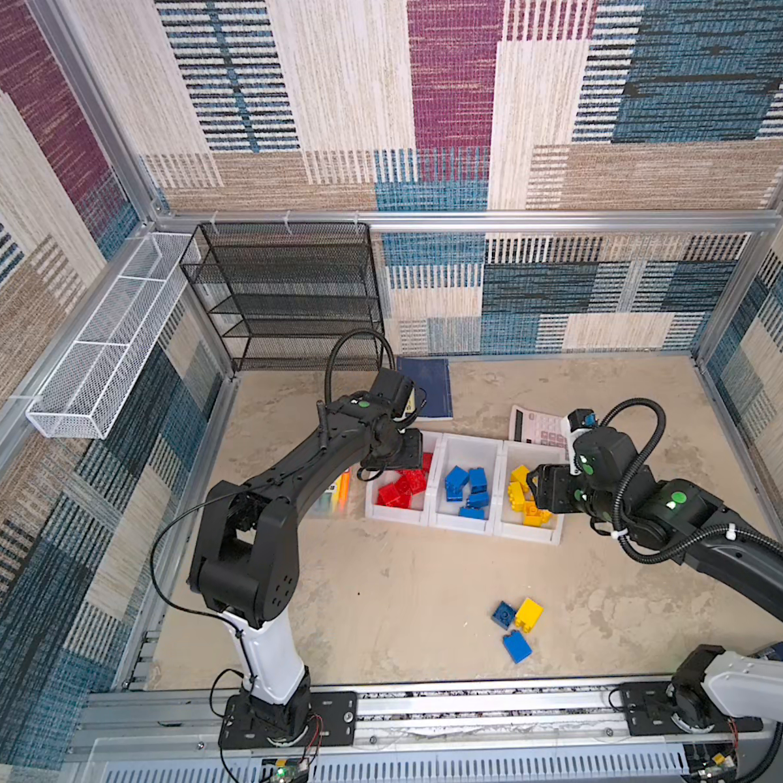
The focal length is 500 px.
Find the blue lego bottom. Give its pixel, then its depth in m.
(515, 644), 0.823 m
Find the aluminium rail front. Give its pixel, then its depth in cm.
(552, 732), 74.1 cm
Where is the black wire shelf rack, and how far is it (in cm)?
(283, 295), 111.2 cm
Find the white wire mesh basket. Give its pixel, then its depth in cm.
(82, 391), 71.9 cm
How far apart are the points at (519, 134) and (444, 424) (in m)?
0.584
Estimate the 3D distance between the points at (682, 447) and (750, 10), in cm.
74.7
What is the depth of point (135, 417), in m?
0.903
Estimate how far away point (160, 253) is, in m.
0.945
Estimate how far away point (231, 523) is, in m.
0.534
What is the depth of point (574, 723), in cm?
74.8
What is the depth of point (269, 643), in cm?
56.9
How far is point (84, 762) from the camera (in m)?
0.722
